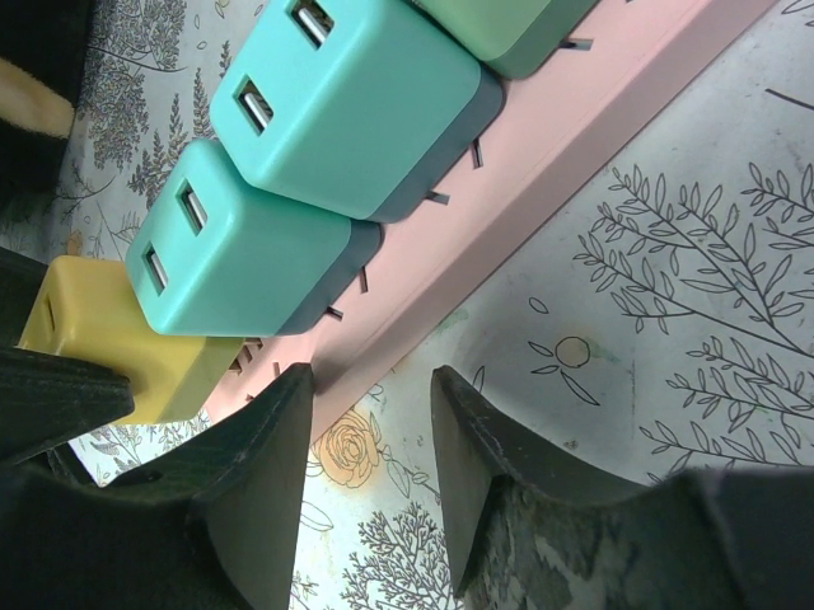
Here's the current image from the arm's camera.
Prompt: If you listed the objects in the order a Hebrew reader scans a line, which comes first, the yellow plug cube located at 87,324 or the pink power strip located at 600,89?
Response: the pink power strip

Prompt: If the camera were pointing due north, would the pink power strip located at 600,89 be west or east of the teal plug located at 244,259?
Response: east

Prompt: Would a gripper moving from the teal plug located at 244,259 to the yellow plug cube located at 87,324 need to go leftward in the frame?
Response: yes

Prompt: Pulling a blind down over this picture from the top, which disappears first: the yellow plug cube located at 87,324 or the pink power strip located at 600,89?
Response: the pink power strip

